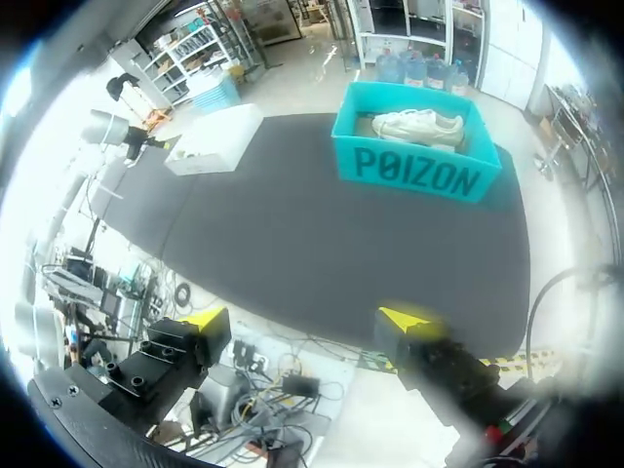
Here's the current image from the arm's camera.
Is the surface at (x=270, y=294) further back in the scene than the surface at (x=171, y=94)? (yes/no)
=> No.
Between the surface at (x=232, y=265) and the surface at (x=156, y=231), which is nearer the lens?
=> The surface at (x=232, y=265).
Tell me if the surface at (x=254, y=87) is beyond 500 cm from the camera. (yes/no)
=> No.
